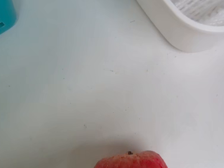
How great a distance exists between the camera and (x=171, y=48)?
0.240m

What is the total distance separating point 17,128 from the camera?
0.217 metres

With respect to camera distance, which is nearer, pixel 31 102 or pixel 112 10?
pixel 31 102

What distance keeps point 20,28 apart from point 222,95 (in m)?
0.252

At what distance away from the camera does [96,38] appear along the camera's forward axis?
0.809ft

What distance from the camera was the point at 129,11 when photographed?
257 millimetres

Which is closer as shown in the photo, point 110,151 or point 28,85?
point 110,151

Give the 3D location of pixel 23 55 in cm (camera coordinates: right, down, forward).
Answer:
(-10.4, -3.0, 24.2)

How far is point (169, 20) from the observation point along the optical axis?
0.661 feet

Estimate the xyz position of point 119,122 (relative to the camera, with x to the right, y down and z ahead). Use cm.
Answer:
(0.9, 4.0, 21.5)

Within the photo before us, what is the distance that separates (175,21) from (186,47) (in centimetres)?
4.3

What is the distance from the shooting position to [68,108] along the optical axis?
22.2 centimetres

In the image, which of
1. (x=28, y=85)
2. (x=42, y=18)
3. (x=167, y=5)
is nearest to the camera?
(x=167, y=5)

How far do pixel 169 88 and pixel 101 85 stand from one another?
7.9cm

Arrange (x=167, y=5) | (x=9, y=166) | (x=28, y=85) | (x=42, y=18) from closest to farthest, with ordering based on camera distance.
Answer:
(x=167, y=5) → (x=9, y=166) → (x=28, y=85) → (x=42, y=18)

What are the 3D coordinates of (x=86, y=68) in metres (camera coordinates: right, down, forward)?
(-0.029, -0.016, 0.235)

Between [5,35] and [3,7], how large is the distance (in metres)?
0.042

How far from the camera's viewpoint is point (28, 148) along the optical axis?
0.210 m

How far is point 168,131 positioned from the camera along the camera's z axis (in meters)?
0.211

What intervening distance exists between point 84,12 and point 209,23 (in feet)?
0.489

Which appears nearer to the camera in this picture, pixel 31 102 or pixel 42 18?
pixel 31 102

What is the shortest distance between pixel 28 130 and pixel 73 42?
0.353 ft

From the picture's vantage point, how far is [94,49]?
242mm
